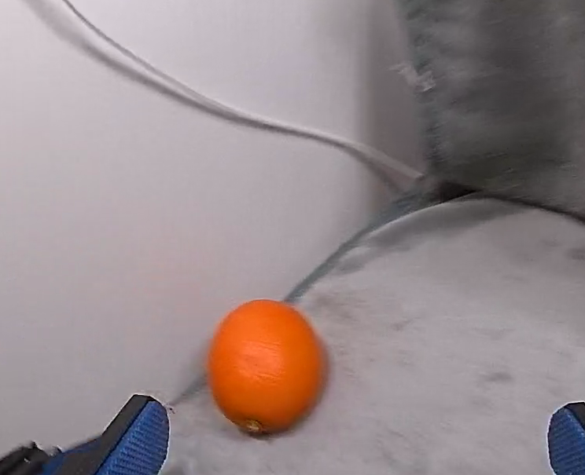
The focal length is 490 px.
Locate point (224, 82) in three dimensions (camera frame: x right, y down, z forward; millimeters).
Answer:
(-42, -92, 277)

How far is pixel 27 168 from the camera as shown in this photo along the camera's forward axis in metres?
0.237

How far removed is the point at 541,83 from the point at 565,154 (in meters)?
0.044

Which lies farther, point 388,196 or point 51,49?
point 388,196

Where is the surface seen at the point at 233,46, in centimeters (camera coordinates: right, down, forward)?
(-3.7, -11.3, 27.2)

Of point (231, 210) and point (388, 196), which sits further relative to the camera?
point (388, 196)

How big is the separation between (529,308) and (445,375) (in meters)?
0.058

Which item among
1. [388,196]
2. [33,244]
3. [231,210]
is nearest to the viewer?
[33,244]

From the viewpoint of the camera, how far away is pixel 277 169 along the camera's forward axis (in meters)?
0.313

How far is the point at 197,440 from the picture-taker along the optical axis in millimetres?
276

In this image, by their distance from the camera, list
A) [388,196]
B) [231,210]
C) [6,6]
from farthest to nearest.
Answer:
[388,196]
[231,210]
[6,6]

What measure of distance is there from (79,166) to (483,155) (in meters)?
0.234

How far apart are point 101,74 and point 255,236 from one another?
0.145m

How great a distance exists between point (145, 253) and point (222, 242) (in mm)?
51

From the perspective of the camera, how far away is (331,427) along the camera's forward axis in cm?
24.1

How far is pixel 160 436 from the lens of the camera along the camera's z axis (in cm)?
10.8

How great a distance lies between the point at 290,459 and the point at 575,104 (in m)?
0.241

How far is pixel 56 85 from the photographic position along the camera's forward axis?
23.2cm

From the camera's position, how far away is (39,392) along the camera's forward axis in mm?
273

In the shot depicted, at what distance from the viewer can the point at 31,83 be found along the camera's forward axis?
22.4 centimetres

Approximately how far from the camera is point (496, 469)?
0.180 meters

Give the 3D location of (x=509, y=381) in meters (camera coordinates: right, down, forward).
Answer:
(0.103, 0.069, 0.208)
